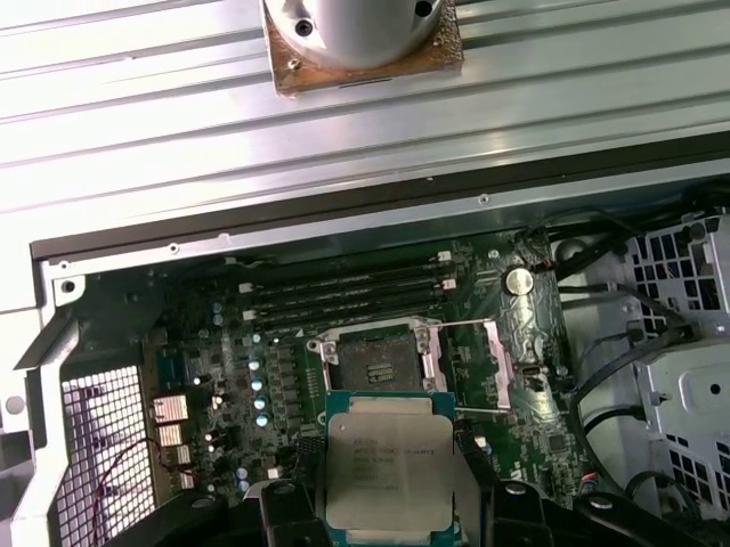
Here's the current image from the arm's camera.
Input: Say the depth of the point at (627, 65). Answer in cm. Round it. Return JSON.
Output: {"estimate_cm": 37}
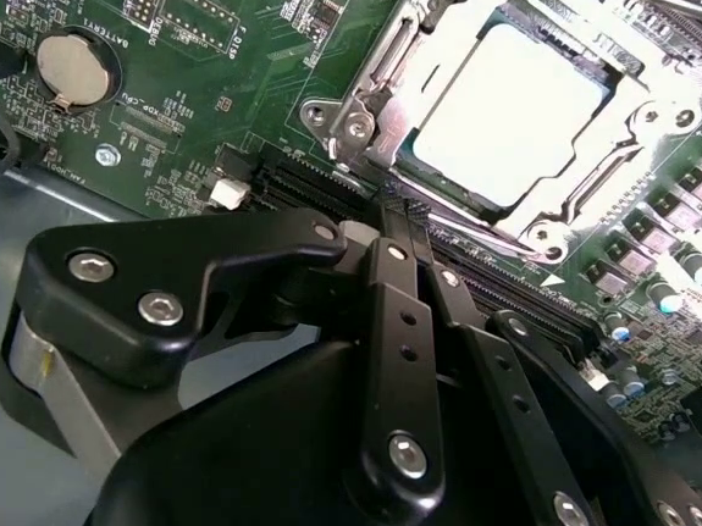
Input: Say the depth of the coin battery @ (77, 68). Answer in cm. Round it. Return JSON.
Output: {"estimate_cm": 14}
